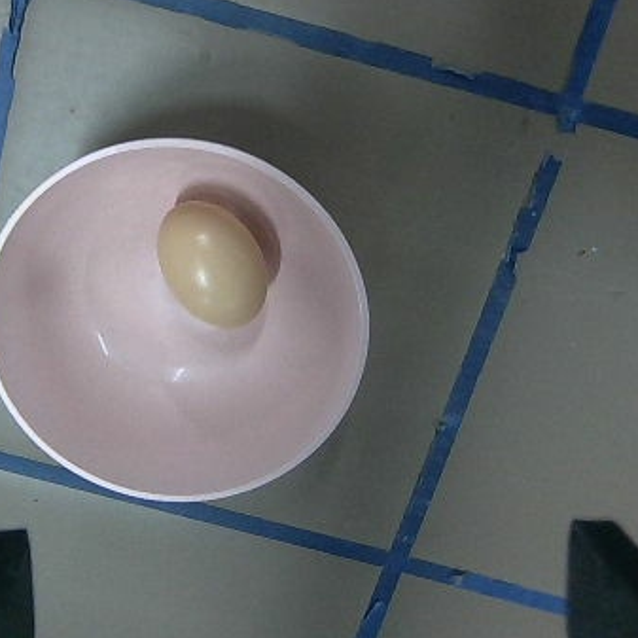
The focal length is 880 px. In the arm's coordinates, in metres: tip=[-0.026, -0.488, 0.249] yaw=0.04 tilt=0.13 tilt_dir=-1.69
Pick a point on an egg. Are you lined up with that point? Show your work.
Egg: pixel (212, 264)
Where the gripper would land: (266, 239)
Error right in the picture ≈ -0.023 m
Error up in the picture ≈ -0.004 m
Picture right, in the arm's axes = (cos(yaw), sin(yaw)) = (cos(0.04), sin(0.04)) = (0.999, 0.040)
Picture up, in the arm's axes = (-sin(yaw), cos(yaw)) = (-0.040, 0.999)
Move = error right × picture right + error up × picture up = -0.023 × (0.999, 0.040) + (-0.004) × (-0.040, 0.999) = (-0.023, -0.005) m
New position = tip + move = (-0.026, -0.488) + (-0.023, -0.005) = (-0.049, -0.493) m
Distance to move = √((-0.023)² + (-0.005)²) = 0.024 m
Lined up (within 0.02 m)? 0.024 ≥ 0.02, so no
